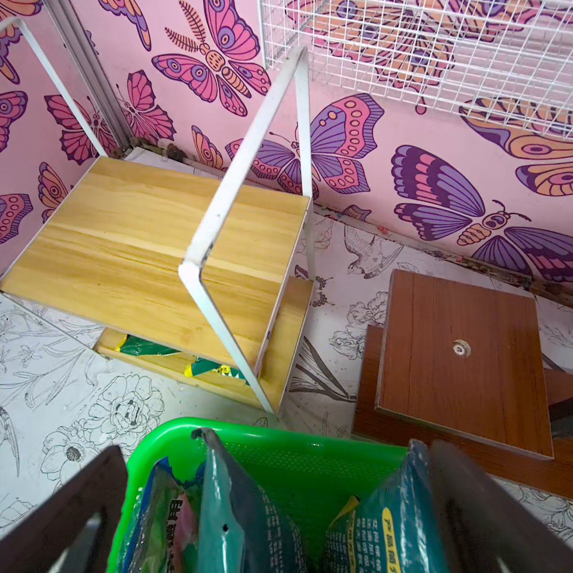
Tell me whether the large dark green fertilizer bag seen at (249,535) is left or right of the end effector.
Easy: left.

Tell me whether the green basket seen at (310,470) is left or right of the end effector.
Easy: right.

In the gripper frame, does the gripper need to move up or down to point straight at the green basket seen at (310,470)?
Shift down.

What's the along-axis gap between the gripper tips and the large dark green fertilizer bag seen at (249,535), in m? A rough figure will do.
Around 0.02 meters forward.

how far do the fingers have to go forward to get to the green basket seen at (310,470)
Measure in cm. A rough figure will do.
About 18 centimeters along the axis.

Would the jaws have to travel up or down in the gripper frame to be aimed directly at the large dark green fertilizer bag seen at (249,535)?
The gripper should go down.

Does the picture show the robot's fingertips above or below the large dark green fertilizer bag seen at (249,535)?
In the picture, the robot's fingertips are above the large dark green fertilizer bag seen at (249,535).

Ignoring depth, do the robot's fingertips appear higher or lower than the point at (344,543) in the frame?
In the frame, the robot's fingertips appear higher than the point at (344,543).

